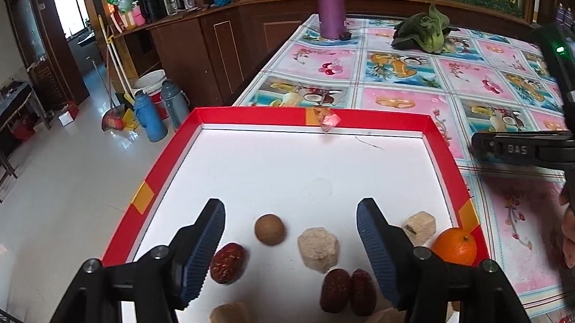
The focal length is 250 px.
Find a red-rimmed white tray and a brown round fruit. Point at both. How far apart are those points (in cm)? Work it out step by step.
Red-rimmed white tray: pixel (261, 160), depth ≈ 23.9 cm
Brown round fruit: pixel (270, 228), depth ≈ 16.0 cm
Offset across the image ≈ 4.2 cm
Depth offset = 23.9 - 16.0 = 7.9 cm
Straight-line distance = sqrt(offset across the image^2 + depth offset^2) = sqrt(4.2^2 + 7.9^2) = 8.9 cm
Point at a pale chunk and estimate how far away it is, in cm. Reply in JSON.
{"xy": [318, 245], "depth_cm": 14.6}
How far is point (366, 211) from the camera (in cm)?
10.3
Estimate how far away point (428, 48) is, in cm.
41.6
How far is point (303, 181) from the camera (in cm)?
21.7
